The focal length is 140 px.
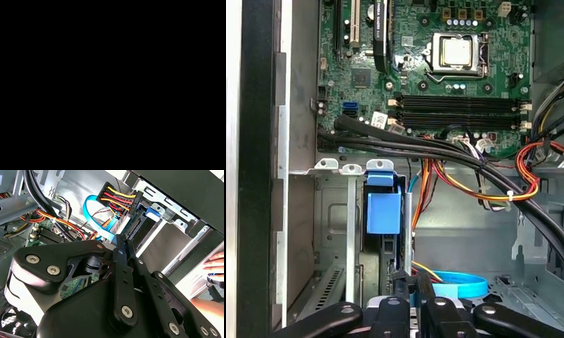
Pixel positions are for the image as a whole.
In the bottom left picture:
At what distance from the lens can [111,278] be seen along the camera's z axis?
3.49 inches

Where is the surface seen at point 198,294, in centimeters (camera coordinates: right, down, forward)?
(27.4, 13.2, 43.5)

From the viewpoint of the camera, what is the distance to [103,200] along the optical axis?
0.158 m

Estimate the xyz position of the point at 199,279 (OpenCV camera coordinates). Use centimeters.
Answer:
(25.7, 7.9, 40.4)

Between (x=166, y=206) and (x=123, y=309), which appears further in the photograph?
(x=166, y=206)

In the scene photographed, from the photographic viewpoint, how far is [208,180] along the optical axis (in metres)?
0.127

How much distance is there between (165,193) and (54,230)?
0.256m

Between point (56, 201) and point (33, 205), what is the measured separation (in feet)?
0.165

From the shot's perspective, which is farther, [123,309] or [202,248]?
[202,248]

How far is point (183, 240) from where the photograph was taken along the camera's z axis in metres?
0.185

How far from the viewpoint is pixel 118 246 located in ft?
0.440

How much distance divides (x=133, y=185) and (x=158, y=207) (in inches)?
1.58

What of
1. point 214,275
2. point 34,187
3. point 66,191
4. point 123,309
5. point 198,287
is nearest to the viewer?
point 123,309

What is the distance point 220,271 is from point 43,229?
43.4cm

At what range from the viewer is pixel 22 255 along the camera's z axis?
0.232 ft

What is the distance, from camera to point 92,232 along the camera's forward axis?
336 mm

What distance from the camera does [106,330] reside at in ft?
0.194
